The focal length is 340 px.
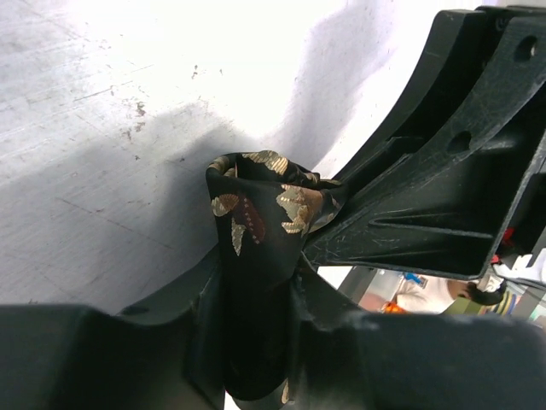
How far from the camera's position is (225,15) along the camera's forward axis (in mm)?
109

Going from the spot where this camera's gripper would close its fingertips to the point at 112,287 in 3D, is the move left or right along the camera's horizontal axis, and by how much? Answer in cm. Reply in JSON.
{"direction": "left", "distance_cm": 4.7}

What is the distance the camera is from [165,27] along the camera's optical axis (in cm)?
9.3

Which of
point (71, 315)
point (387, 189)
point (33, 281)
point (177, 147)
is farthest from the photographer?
point (387, 189)

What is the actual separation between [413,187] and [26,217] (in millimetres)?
125

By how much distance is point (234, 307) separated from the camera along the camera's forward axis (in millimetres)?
105

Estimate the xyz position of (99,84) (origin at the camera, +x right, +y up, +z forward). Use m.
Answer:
(-0.043, 0.031, 0.083)

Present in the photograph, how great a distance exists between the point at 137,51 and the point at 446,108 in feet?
0.396

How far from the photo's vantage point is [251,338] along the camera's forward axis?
0.346ft

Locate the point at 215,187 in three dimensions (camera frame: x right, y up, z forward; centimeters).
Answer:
(-1.6, 0.6, 9.8)

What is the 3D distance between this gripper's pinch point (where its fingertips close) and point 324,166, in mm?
94

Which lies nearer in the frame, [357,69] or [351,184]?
[351,184]

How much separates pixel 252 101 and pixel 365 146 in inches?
2.20

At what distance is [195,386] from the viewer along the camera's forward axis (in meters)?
0.074

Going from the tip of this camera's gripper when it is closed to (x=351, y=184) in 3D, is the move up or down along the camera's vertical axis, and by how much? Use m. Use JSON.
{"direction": "up", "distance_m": 0.028}

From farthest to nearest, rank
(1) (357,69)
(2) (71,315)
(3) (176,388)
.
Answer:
1. (1) (357,69)
2. (3) (176,388)
3. (2) (71,315)

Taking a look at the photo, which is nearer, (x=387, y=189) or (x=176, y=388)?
(x=176, y=388)

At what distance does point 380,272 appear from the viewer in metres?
0.578

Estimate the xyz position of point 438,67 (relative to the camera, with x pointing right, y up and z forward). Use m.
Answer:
(0.068, 0.057, 0.135)

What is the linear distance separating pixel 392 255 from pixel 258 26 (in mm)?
111

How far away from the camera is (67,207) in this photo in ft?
0.286

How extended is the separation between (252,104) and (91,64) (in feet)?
0.223

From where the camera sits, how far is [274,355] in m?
0.107

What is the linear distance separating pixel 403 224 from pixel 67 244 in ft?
0.405

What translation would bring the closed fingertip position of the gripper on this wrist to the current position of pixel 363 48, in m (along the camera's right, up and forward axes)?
(0.063, 0.118, 0.060)

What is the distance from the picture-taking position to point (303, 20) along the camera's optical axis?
0.479ft

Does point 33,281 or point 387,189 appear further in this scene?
point 387,189
